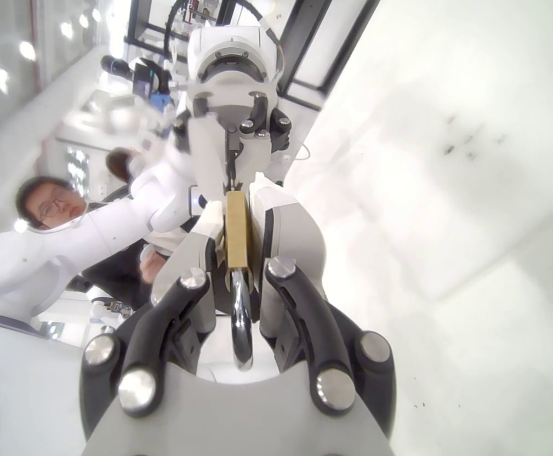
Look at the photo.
Which one is deeper in the image, pixel 386,1 or pixel 351,358?
pixel 386,1
How much larger is the depth of pixel 343,4 than that of pixel 360,136?
61.0 cm
how far past pixel 297,218 is pixel 11,47, depth-wise
271.6 cm
Camera-to-pixel 227,52 range?
21.9 cm
